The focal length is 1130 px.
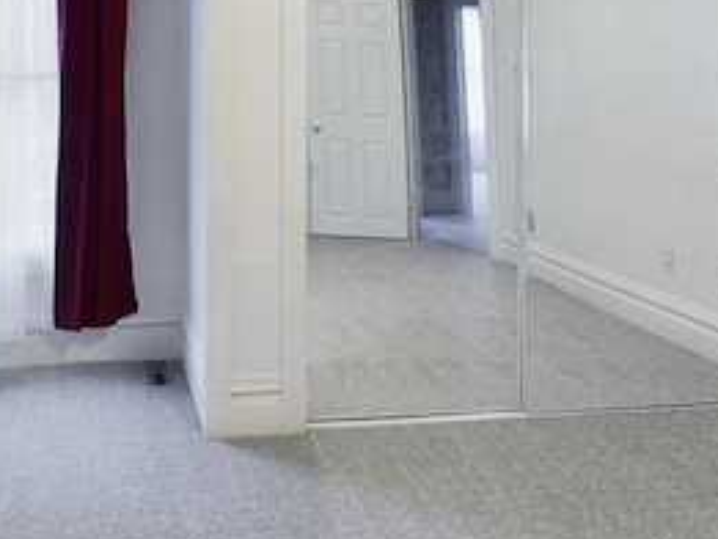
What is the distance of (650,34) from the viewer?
4.31m

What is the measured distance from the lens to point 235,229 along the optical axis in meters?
3.91

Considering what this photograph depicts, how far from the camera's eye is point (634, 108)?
4.36m

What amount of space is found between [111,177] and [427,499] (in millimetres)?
2144

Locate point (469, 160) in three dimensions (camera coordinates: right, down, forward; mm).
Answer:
(411, -410, 4264)

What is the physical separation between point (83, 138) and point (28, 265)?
0.59m

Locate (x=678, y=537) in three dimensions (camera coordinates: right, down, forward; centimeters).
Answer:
(85, 71, 307)

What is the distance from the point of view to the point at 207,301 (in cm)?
392

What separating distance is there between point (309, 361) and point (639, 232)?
1.37 meters

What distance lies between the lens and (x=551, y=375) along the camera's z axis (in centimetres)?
431

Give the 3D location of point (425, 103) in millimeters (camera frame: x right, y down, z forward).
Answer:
(243, -621, 4211)

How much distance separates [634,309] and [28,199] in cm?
251

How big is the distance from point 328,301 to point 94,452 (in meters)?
0.97

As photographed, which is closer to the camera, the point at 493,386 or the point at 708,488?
the point at 708,488

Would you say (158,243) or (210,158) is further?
(158,243)

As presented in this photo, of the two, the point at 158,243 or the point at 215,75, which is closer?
the point at 215,75

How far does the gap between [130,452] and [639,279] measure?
2.03 metres

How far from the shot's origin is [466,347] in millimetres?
4305

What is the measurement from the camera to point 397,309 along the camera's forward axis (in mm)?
4187

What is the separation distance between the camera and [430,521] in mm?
3172

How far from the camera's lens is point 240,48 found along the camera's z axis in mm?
3856
